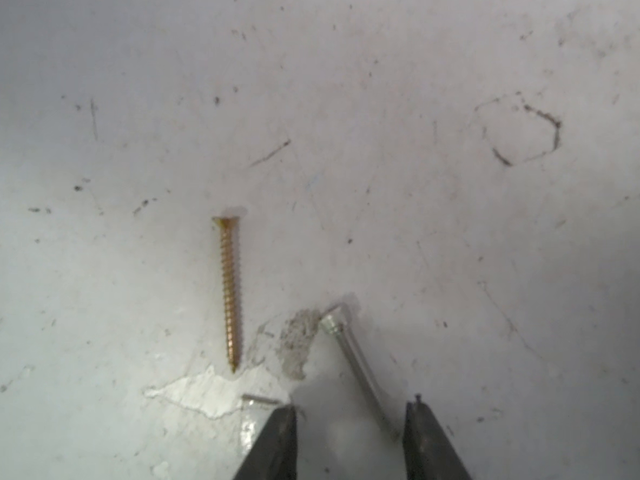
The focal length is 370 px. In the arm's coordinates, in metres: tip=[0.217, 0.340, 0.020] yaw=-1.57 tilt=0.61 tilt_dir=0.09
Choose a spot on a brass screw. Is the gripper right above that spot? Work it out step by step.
Brass screw: pixel (231, 289)
Going straight down, the gripper lands at: (345, 417)
Error right in the picture ≈ -0.031 m
Error up in the picture ≈ 0.032 m
Picture right, in the arm's axes = (cos(yaw), sin(yaw)) = (cos(-1.57), sin(-1.57)) = (0.001, -1.000)
Picture up, in the arm's axes = (-sin(yaw), cos(yaw)) = (1.000, 0.001)
Move = error right × picture right + error up × picture up = -0.031 × (0.001, -1.000) + 0.032 × (1.000, 0.001) = (0.032, 0.031) m
Goal = tip + move = (0.217, 0.340) + (0.032, 0.031) = (0.249, 0.371) m
Distance to move = √(0.032² + 0.031²) = 0.045 m
Lined up (within 0.02 m)? 0.045 ≥ 0.02, so no
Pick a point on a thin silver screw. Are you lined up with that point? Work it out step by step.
Thin silver screw: pixel (358, 369)
Going straight down, the gripper lands at: (345, 417)
Error right in the picture ≈ 0.004 m
Error up in the picture ≈ 0.012 m
Picture right, in the arm's axes = (cos(yaw), sin(yaw)) = (cos(-1.57), sin(-1.57)) = (0.001, -1.000)
Picture up, in the arm's axes = (-sin(yaw), cos(yaw)) = (1.000, 0.001)
Move = error right × picture right + error up × picture up = 0.004 × (0.001, -1.000) + 0.012 × (1.000, 0.001) = (0.012, -0.004) m
Goal = tip + move = (0.217, 0.340) + (0.012, -0.004) = (0.229, 0.336) m
Distance to move = √(0.012² + (-0.004)²) = 0.013 m
Lined up (within 0.02 m)? 0.013 < 0.02, so yes
